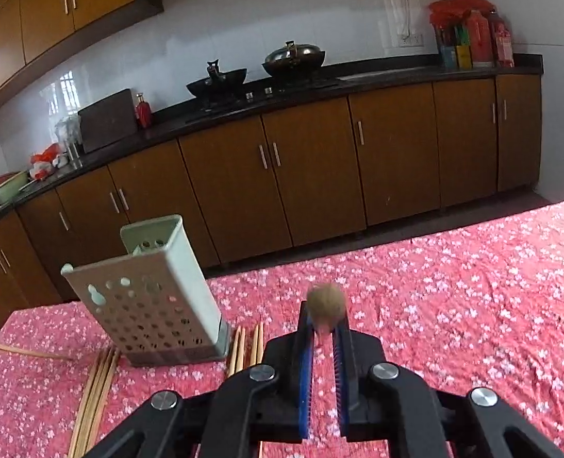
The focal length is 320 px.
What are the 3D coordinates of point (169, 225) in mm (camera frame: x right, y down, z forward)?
(-109, -3, 295)

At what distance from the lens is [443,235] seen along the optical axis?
0.41 meters

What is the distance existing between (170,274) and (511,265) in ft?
1.25

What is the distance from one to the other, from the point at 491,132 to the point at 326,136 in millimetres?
883

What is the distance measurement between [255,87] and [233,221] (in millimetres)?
708

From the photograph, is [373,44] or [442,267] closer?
[442,267]

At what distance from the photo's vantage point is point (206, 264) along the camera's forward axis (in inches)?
63.71

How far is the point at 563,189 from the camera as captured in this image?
1.27 metres

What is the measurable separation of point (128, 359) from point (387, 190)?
139.5 centimetres

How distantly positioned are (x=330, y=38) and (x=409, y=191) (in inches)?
40.37

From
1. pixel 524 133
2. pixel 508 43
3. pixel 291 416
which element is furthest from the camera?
pixel 524 133

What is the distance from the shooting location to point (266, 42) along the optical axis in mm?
1634

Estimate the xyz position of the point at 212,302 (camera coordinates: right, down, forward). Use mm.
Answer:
(-74, 77, 325)

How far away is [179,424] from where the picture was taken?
0.197 feet

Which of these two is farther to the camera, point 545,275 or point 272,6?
point 272,6

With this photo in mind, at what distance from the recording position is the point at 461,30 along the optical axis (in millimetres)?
1416

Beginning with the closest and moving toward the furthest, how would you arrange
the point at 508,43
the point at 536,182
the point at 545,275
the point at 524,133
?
the point at 545,275, the point at 508,43, the point at 524,133, the point at 536,182

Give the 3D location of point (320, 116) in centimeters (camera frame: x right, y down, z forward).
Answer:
(15.7, -48.4, 130.5)

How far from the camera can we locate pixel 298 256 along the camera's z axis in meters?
1.61

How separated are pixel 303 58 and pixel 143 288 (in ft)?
4.58

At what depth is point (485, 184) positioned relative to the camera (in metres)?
1.48

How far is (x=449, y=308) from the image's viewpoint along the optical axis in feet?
0.97
